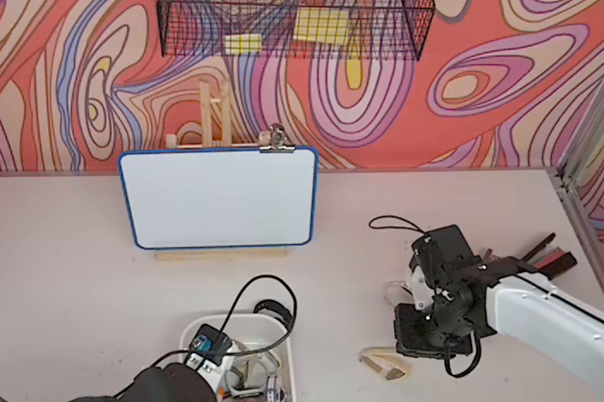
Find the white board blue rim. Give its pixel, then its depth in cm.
(196, 197), 98.5 cm
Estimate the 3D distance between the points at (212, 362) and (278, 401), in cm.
32.4
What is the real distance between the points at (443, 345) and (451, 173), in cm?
54.3
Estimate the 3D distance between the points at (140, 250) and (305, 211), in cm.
28.8
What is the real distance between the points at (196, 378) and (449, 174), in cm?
87.1
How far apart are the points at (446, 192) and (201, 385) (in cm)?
85.1
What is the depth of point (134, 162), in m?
0.93
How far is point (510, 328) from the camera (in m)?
0.64
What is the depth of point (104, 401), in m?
0.52
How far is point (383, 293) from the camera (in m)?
1.04
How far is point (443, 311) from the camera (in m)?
0.77
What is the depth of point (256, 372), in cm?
94.8
